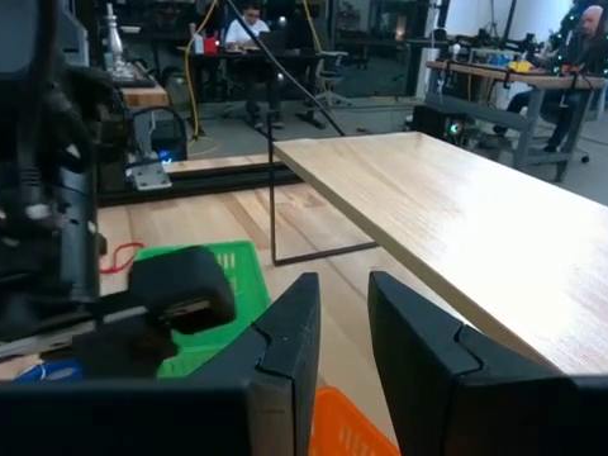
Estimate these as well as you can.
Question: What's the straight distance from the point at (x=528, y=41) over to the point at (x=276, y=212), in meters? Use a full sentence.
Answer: The real-world distance between the point at (x=528, y=41) and the point at (x=276, y=212) is approximately 3.28 metres.

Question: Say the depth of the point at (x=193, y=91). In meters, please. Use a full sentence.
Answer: From the viewpoint of this photo, the point at (x=193, y=91) is 3.66 metres away.

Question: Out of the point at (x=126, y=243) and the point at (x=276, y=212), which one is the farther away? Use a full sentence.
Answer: Ranking the point at (x=126, y=243) and the point at (x=276, y=212) by depth, the farther comes out as the point at (x=276, y=212).

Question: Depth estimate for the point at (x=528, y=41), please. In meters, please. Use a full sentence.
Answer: Relative to the camera, the point at (x=528, y=41) sits at a depth of 3.05 metres.

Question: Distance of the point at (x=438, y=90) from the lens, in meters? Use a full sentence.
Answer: The point at (x=438, y=90) is at a depth of 3.48 metres.

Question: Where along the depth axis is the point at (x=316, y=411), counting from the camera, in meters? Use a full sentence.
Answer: The depth of the point at (x=316, y=411) is 0.26 metres.

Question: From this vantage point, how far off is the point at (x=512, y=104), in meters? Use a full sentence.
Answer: Measured from the camera, the point at (x=512, y=104) is 3.03 metres away.

